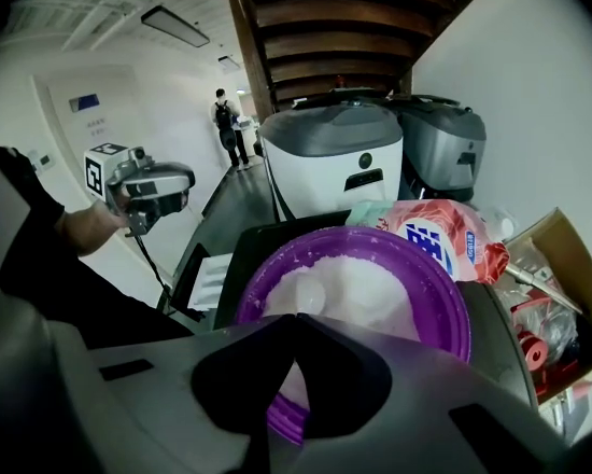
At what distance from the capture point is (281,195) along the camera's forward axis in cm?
66.7

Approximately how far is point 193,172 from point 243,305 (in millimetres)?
189

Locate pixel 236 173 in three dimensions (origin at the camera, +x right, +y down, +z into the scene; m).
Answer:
(-1.277, -1.346, 3.218)

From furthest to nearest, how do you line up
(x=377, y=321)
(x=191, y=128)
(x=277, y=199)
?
(x=191, y=128) → (x=277, y=199) → (x=377, y=321)

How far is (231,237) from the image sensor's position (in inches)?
69.59

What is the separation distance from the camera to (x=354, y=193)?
0.536m

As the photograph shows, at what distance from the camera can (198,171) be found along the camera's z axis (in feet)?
7.234

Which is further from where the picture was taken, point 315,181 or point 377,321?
point 315,181

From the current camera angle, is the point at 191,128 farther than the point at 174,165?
Yes

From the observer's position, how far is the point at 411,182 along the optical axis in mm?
766

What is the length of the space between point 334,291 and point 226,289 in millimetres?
247

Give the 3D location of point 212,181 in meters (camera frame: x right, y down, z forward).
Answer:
(-1.495, -0.993, 2.633)

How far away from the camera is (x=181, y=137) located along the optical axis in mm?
1751

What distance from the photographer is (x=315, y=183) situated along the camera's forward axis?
505 mm

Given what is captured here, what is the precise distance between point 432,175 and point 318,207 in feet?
2.206

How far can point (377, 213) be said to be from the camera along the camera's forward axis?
0.259 metres

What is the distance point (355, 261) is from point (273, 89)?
1.695m
